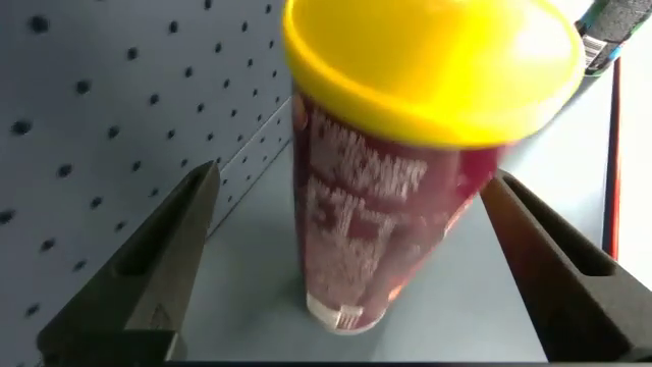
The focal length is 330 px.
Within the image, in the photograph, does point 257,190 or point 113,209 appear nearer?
point 113,209

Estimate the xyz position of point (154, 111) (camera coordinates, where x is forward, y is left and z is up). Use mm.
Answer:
(173, 89, 41)

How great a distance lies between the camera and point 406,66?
0.069 meters

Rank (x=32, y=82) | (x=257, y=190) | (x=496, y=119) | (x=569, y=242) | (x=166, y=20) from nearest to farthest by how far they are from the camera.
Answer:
(x=496, y=119) < (x=569, y=242) < (x=32, y=82) < (x=166, y=20) < (x=257, y=190)

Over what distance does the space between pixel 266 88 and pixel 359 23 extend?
194mm

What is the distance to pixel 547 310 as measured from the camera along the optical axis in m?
0.088

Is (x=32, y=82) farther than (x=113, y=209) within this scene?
No

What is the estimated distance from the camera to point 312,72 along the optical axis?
0.070 m

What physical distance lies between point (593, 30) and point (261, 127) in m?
0.383

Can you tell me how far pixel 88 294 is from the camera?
0.071 metres

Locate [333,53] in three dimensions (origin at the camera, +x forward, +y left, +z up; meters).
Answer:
(0.072, -0.002, 0.029)

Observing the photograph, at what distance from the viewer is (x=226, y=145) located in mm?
240

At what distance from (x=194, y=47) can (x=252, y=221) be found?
0.468 feet

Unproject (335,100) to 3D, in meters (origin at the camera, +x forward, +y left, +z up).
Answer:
(0.070, -0.002, 0.019)

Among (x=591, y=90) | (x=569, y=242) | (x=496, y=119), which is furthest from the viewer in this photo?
(x=591, y=90)

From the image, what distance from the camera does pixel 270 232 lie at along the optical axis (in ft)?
0.892

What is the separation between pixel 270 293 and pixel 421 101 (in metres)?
0.210

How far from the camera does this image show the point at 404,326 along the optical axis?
23.4 centimetres

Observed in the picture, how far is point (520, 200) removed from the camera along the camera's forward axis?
103mm

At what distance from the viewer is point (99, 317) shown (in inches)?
2.62

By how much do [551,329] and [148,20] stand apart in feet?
0.622

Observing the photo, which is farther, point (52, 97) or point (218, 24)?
point (218, 24)

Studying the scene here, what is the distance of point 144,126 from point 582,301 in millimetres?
188
